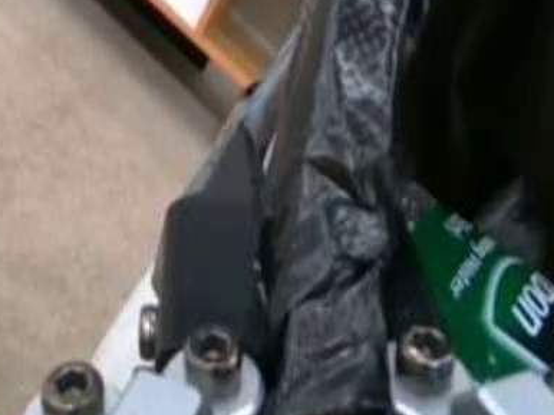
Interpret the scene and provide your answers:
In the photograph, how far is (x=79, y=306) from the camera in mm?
960

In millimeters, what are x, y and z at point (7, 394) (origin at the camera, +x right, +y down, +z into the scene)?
(-311, 161, 784)

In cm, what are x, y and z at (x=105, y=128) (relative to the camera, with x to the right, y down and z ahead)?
(-33.2, -11.6, 132.1)

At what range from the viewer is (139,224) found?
118.5 cm

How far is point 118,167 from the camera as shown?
1.265m

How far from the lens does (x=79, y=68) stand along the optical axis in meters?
1.409

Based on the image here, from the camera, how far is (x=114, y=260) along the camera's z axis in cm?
108.0

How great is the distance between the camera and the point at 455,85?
0.194m

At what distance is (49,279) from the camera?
95.2 centimetres

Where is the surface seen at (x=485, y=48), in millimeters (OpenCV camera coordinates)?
(55, -32, 190)

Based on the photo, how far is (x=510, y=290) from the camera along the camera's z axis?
0.160 metres

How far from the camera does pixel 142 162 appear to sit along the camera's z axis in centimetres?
132.7
